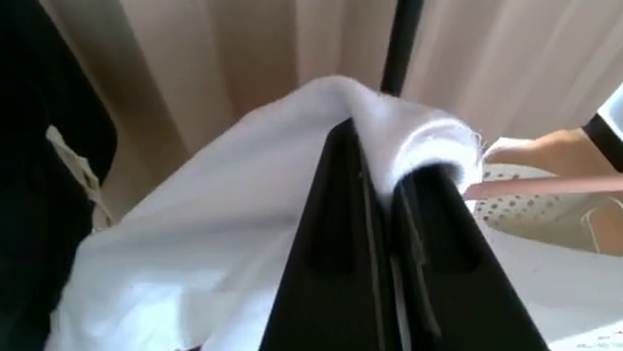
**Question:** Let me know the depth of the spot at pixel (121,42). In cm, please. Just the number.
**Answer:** 56.7

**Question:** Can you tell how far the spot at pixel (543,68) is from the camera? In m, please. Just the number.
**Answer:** 0.897

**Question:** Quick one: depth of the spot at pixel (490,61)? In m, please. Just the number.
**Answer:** 0.844

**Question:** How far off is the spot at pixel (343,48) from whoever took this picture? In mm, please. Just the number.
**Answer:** 713

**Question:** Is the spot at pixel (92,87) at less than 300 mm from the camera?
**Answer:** No.

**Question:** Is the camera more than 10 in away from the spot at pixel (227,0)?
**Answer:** Yes.

